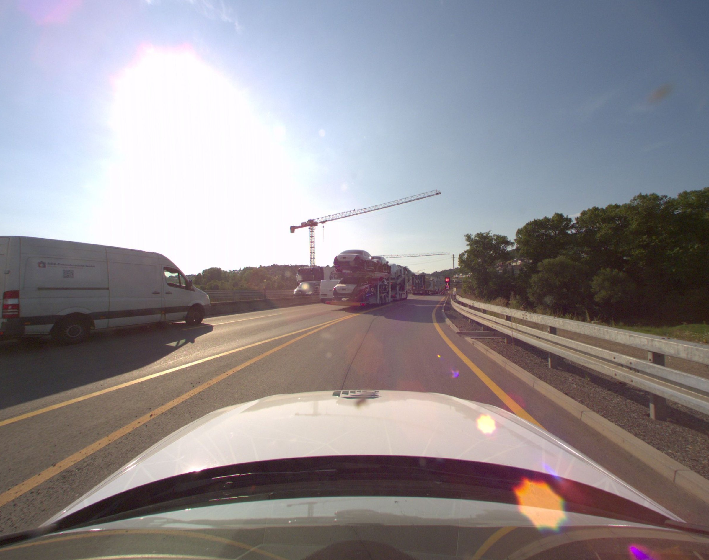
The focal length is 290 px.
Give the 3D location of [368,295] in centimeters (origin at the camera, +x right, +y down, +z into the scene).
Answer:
(103, 112, 2069)

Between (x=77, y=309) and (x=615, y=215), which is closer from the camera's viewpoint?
(x=77, y=309)

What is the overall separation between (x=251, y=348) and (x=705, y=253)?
3675 inches

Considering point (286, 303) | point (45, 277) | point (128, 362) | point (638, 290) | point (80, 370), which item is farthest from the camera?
point (638, 290)

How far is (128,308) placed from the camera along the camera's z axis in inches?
325

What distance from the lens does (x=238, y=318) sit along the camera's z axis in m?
12.9

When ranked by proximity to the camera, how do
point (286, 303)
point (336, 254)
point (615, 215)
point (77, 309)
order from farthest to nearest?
point (615, 215) → point (286, 303) → point (336, 254) → point (77, 309)

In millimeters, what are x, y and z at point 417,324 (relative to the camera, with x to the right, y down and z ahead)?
(2367, 1678, 10905)

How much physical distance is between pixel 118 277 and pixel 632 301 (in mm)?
93917

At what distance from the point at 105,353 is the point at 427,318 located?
36.2ft

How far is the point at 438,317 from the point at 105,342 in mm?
11832

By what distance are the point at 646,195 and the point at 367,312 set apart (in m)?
89.5

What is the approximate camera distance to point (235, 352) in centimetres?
632

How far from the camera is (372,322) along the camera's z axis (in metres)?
11.5

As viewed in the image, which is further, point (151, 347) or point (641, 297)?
point (641, 297)

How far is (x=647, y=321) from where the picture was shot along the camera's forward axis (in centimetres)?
6631

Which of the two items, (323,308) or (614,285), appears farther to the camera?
(614,285)

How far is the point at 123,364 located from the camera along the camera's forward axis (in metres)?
5.35

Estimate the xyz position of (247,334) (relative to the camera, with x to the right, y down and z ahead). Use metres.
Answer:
(-3.21, 1.62, 8.51)

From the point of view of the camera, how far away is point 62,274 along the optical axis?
6890 mm

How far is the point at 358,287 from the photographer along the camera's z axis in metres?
17.2

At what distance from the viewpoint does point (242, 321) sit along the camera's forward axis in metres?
11.8

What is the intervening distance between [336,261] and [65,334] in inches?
474
